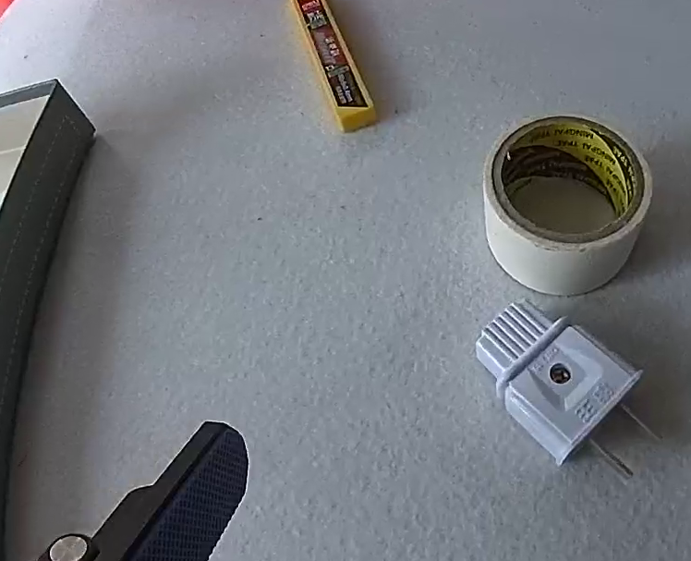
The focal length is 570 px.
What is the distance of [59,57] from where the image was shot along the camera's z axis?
0.291m

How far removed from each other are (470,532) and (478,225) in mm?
95

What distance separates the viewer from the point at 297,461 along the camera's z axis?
0.529 feet

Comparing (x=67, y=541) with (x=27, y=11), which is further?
(x=27, y=11)

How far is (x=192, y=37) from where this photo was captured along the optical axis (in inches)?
10.33

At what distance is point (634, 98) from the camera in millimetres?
188

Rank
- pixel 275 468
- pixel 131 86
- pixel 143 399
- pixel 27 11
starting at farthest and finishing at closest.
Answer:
pixel 27 11 → pixel 131 86 → pixel 143 399 → pixel 275 468

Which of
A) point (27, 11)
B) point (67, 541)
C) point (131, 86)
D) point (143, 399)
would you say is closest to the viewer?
point (67, 541)

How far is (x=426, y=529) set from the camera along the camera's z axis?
14.4 cm

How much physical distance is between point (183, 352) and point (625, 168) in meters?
0.152

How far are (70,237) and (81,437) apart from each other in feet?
0.278

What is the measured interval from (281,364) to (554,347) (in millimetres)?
83

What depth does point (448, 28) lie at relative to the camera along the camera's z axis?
22.4 cm

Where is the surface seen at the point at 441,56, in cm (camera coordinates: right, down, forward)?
(3.6, -9.1, 21.7)

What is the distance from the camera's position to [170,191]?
0.218 m

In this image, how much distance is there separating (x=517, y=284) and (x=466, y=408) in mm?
42

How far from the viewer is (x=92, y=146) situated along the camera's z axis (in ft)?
0.799

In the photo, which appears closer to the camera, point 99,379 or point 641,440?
point 641,440

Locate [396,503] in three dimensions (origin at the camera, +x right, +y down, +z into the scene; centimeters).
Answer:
(1.2, 6.2, 14.9)

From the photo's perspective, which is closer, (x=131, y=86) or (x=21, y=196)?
(x=21, y=196)

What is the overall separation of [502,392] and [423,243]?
5.8cm

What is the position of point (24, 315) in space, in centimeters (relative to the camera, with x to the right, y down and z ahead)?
(-13.0, 1.4, 20.1)

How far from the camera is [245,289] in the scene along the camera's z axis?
190mm
